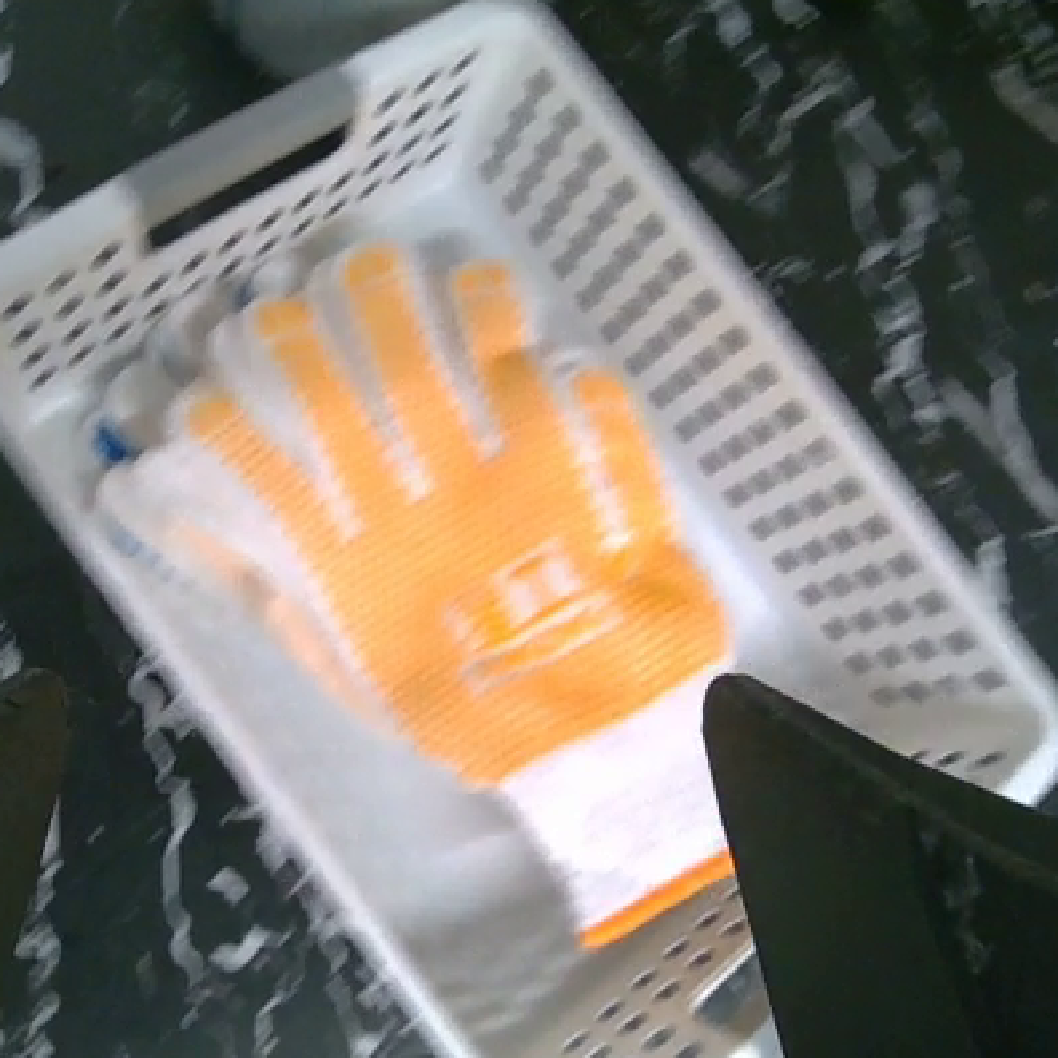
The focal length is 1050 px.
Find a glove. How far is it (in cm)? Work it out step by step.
Pixel: (442, 511)
Edge pixels: (374, 714), (638, 420)
Span in the image = sqrt((638 - 374)**2 + (714 - 420)**2) = 395 px
Physical span ~ 13.2 cm
Distance = focal length * physical span / span in the image = 1050 * 13.2 / 395 = 35.1 cm
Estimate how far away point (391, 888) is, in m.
0.341
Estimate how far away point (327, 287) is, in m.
0.346
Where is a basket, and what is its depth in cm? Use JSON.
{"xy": [471, 132], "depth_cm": 36.5}
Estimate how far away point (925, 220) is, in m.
0.446
